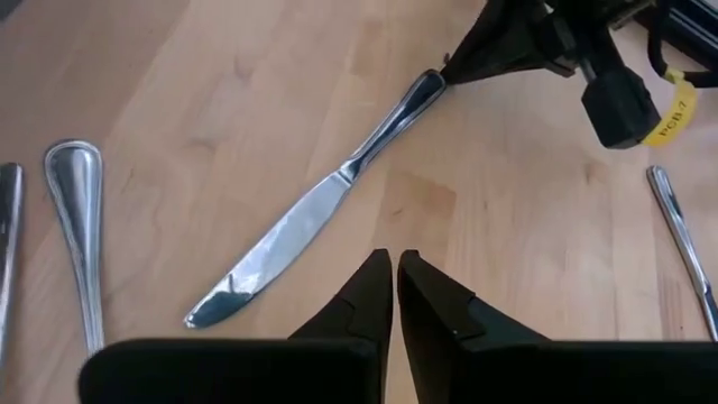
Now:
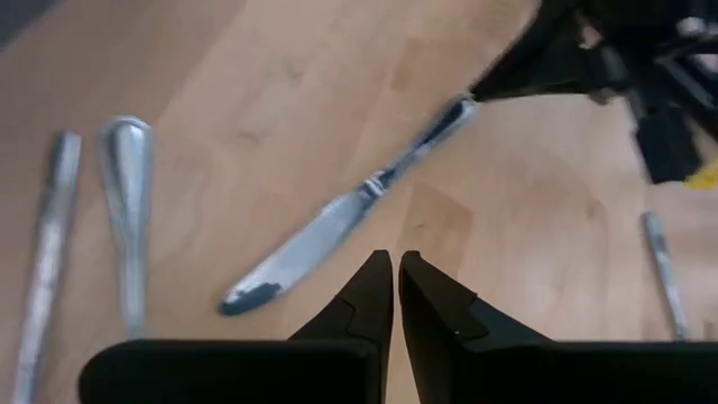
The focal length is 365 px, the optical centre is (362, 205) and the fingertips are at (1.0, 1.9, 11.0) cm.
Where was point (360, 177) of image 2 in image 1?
[327, 171]
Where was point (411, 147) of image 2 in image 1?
[380, 131]
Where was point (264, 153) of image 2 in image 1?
[221, 159]
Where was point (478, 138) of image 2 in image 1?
[454, 112]
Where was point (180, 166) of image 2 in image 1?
[132, 185]
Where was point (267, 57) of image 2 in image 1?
[216, 58]
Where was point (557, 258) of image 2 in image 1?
[554, 228]
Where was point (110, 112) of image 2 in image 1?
[52, 139]
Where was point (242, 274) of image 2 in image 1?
[207, 286]
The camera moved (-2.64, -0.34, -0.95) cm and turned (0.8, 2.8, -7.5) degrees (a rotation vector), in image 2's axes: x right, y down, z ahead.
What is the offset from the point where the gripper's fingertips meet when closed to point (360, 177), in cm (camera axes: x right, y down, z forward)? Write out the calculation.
Same point in image 1: (327, 171)
Lens distortion: small
Corrected for the turn = (327, 171) rotated by (-0.8, -2.8, 7.5) degrees = (313, 170)
Parallax in x = 313 − 360 = -47 px
Pixels from centre = 313 − 362 = -49 px
Depth = (focal length × move right − pixels from centre × move ahead) ÷ parallax = (365 × (-2.64) − (-49) × (-0.95)) ÷ (-47) = (-963.6 − 46.55) ÷ (-47) = -1010.15 ÷ (-47) = 21.5 cm
Right of the camera = (x − centre x) × depth ÷ focal length = (360 − 362) × 21.5 ÷ 365 = -0.1 cm
Down from the camera = (y − centre y) × depth ÷ focal length = (177 − 205) × 21.5 ÷ 365 = -1.6 cm
Offset = (right, down, depth) − fingertips = (-0.1, -1.6, 21.5) − (1.0, 1.9, 11.0) = (-1.1, -3.5, 10.5) cm
Between the fingers? no
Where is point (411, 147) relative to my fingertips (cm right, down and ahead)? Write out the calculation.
Same point in image 1: (380, 131)
Lens distortion: small
Corrected for the turn = (380, 131) rotated by (-0.8, -2.8, 7.5) degrees = (371, 138)
Parallax in x = 371 − 411 = -40 px
Pixels from centre = 371 − 362 = 9 px
Depth = (focal length × move right − pixels from centre × move ahead) ÷ parallax = (365 × (-2.64) − 9 × (-0.95)) ÷ (-40) = (-963.6 − (-8.55)) ÷ (-40) = -955.05 ÷ (-40) = 23.9 cm
Right of the camera = (x − centre x) × depth ÷ focal length = (411 − 362) × 23.9 ÷ 365 = 3.2 cm
Down from the camera = (y − centre y) × depth ÷ focal length = (147 − 205) × 23.9 ÷ 365 = -3.8 cm
Offset = (right, down, depth) − fingertips = (3.2, -3.8, 23.9) − (1.0, 1.9, 11.0) = (2.2, -5.7, 12.9) cm
Between the fingers? no
